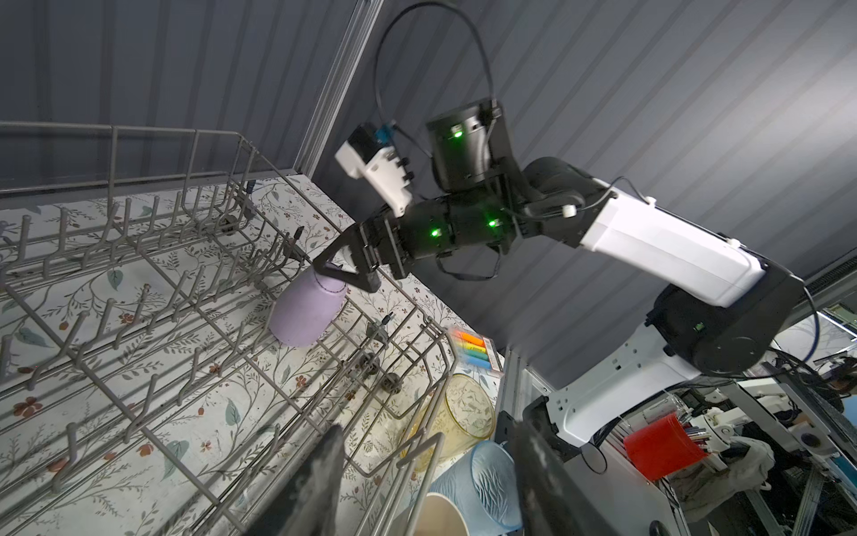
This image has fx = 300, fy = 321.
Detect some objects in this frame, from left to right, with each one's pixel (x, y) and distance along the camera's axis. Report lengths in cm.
metal dish rack: [224, 270], 48.2 cm
clear yellow glass: [466, 416], 38.0 cm
red bucket: [663, 448], 75.3 cm

